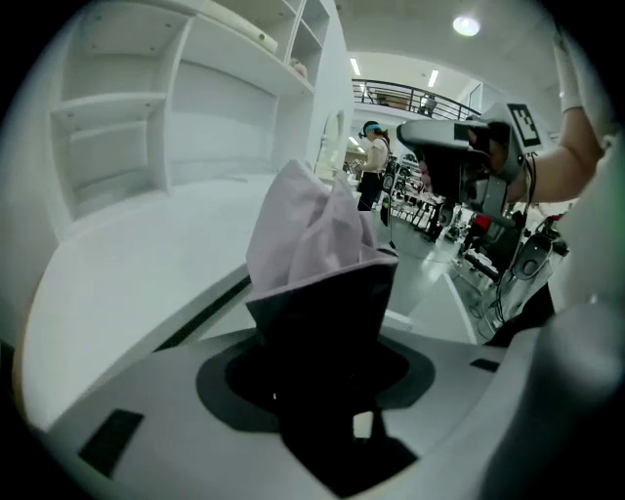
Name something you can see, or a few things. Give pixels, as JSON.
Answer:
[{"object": "umbrella", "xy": [311, 234]}]

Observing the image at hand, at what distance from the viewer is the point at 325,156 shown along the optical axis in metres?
1.482

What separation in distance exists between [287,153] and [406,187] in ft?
12.180

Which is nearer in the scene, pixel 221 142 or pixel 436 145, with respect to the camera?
pixel 436 145

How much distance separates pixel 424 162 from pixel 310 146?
1.350 m

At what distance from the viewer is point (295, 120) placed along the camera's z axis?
672 mm

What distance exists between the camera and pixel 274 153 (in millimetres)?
808

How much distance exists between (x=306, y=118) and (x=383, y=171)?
134.5cm

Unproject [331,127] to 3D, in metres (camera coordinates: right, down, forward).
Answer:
(0.201, -1.369, 1.358)

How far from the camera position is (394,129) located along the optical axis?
3.001 metres

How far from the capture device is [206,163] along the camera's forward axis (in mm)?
493

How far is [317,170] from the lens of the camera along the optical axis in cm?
145.0

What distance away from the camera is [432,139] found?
105mm

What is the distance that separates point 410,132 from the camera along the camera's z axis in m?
0.115

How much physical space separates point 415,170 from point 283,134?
398.4cm

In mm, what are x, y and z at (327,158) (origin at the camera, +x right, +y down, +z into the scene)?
(163, -1057, 1538)
